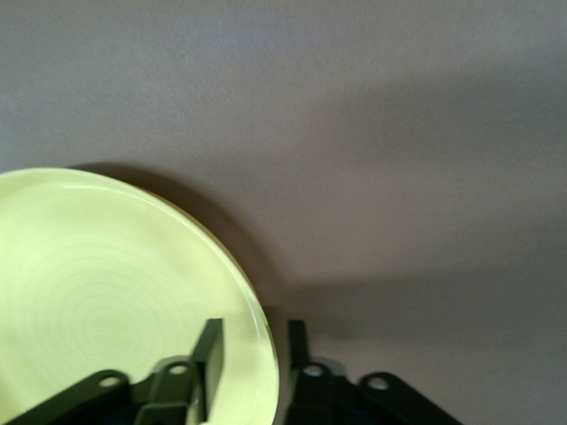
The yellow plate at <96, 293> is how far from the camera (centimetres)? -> 18.2 centimetres or so.
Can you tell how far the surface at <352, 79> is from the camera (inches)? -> 5.4 inches.
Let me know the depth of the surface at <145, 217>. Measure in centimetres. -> That's 15.7 centimetres.
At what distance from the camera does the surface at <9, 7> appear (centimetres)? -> Approximately 14.9 centimetres.
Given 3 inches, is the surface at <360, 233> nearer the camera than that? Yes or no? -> No
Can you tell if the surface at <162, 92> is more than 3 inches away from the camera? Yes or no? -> Yes
